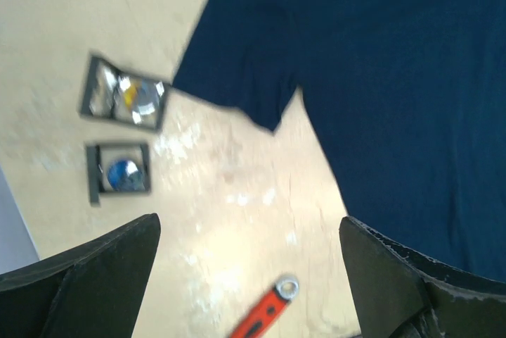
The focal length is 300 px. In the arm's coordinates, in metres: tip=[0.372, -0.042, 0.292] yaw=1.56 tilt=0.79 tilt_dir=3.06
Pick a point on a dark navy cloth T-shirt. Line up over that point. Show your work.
Dark navy cloth T-shirt: at (424, 75)
Where the gripper would land: (243, 177)
Gap right in the image ≈ 0.259 m
Gap up in the image ≈ 0.147 m
Image right, in the arm's axes = (cos(yaw), sin(yaw)) = (cos(1.56), sin(1.56)) = (0.011, 1.000)
Image up, in the arm's axes = (-sin(yaw), cos(yaw)) = (-1.000, 0.011)
Move = gap right × image right + gap up × image up = 0.259 × (0.011, 1.000) + 0.147 × (-1.000, 0.011) = (-0.144, 0.261) m
Goal = tip + move = (0.372, -0.042) + (-0.144, 0.261) = (0.228, 0.219) m
Length of the move = √((-0.144)² + 0.261²) = 0.298 m
Lined up before the move (within 0.02 m)? 0.298 ≥ 0.02, so no
